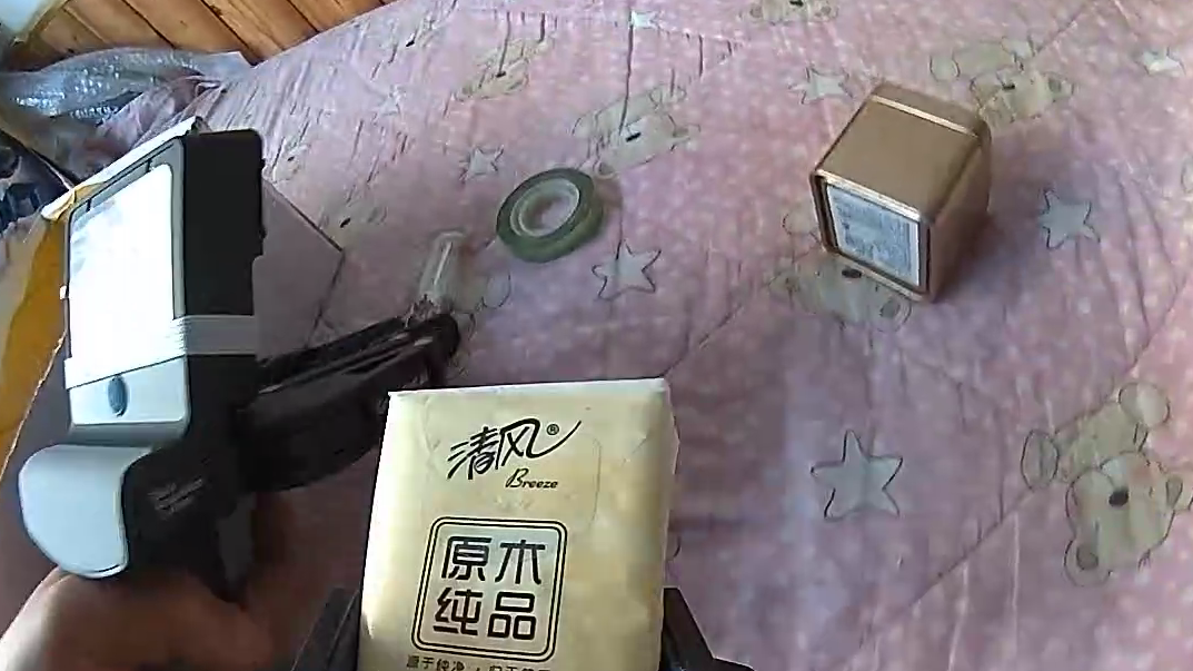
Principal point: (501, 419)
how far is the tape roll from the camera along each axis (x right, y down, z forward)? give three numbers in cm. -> (2.1, -9.6, 29.7)
